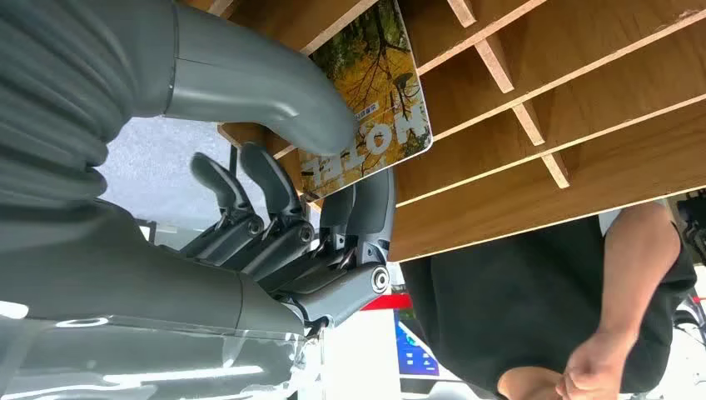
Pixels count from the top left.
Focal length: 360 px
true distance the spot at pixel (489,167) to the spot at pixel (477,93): 0.031 metres
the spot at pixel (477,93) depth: 0.140 metres
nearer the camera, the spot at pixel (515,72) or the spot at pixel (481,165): The spot at pixel (515,72)
